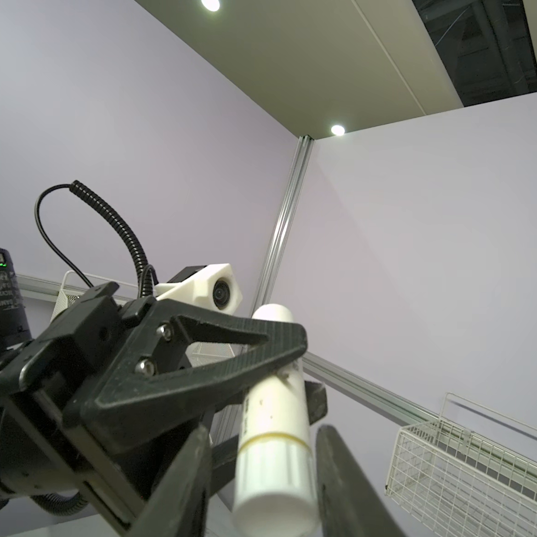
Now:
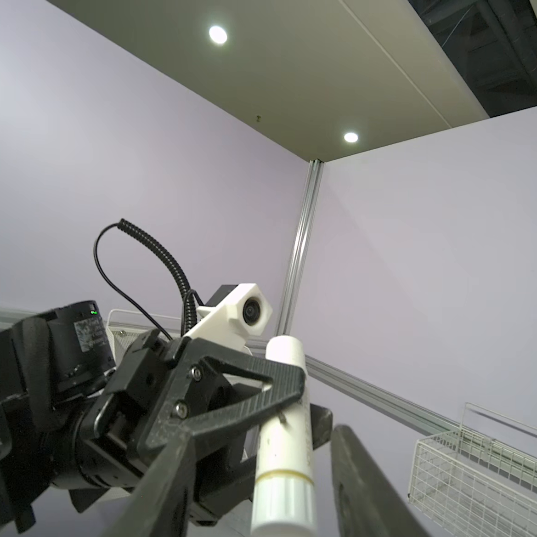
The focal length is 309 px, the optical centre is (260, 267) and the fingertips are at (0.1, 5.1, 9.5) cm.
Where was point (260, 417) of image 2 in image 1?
[254, 374]
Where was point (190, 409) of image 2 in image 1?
[158, 369]
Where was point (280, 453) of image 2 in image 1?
[278, 414]
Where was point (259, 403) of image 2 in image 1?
[253, 359]
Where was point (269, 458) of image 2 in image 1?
[262, 420]
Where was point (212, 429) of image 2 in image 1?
[193, 387]
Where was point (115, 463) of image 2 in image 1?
[39, 440]
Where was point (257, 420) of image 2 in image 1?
[249, 379]
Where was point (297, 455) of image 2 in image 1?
[297, 419]
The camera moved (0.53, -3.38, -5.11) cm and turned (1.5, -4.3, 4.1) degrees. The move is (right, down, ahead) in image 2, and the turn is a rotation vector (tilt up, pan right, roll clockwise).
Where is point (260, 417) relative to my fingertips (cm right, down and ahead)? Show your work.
In image 1: (254, 374)
Lens distortion: small, but non-square pixels can throw off triangulation
Estimated depth: about 14.1 cm
Right of the camera: about 0.0 cm
Down from the camera: about 6.4 cm
From the fingertips = (right, down, depth) - fingertips = (0.0, 6.4, 14.1) - (0.1, 5.1, 9.5) = (-0.1, 1.3, 4.6) cm
Between the fingers? no
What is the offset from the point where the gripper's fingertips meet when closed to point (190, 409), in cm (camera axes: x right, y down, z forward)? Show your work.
In image 1: (158, 369)
Lens distortion: small, but non-square pixels can throw off triangulation
Estimated depth: about 15.9 cm
Right of the camera: about -3.6 cm
Down from the camera: about 6.8 cm
From the fingertips = (right, down, depth) - fingertips = (-3.6, 6.8, 15.9) - (0.1, 5.1, 9.5) = (-3.7, 1.7, 6.4) cm
Between the fingers? no
